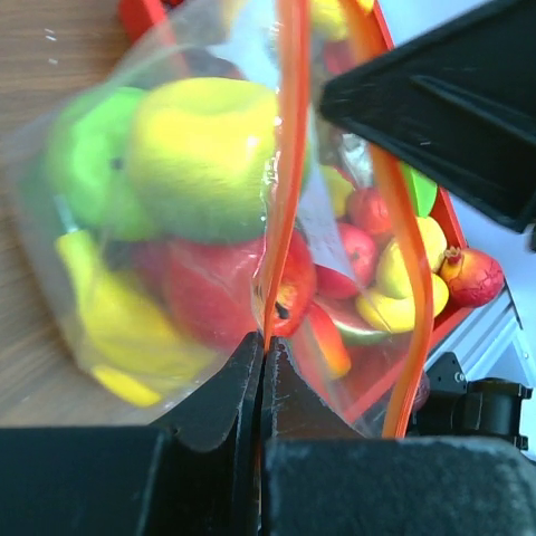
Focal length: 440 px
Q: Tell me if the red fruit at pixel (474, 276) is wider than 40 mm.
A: Yes.
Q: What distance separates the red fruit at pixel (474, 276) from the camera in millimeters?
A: 468 mm.
